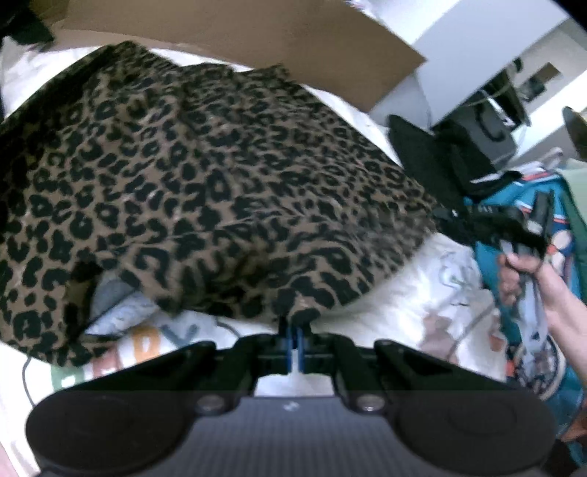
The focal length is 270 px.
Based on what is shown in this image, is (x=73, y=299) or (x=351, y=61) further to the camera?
(x=351, y=61)

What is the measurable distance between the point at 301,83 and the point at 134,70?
33.0 centimetres

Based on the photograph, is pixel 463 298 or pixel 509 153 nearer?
pixel 463 298

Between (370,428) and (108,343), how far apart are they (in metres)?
0.184

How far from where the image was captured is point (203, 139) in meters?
0.256

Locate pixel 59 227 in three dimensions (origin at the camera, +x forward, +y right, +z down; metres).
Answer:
(0.155, -0.182, -0.020)

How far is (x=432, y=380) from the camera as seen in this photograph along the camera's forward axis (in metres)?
0.065

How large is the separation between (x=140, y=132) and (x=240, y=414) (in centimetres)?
27.0

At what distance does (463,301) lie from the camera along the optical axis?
15.70 inches

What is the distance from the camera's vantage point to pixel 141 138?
22.1cm

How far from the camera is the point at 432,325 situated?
0.327 meters

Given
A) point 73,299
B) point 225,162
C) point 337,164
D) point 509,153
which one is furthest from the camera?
point 509,153

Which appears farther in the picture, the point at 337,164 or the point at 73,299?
the point at 337,164

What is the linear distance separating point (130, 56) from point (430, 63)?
1.879ft

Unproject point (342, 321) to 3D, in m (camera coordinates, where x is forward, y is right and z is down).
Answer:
(0.264, 0.049, 0.069)

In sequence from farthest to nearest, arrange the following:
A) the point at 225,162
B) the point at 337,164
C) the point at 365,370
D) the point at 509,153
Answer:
the point at 509,153 → the point at 337,164 → the point at 225,162 → the point at 365,370

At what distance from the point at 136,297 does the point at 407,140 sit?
56.0 cm

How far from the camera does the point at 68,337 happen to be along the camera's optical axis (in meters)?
0.136

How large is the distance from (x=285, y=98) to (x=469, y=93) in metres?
0.502

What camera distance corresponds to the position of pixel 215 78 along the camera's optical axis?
30.1 cm

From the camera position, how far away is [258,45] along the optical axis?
1.298 feet

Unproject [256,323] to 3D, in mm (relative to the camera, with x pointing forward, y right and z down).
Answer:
(216, -30, 57)

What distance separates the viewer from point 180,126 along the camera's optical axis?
0.232 meters
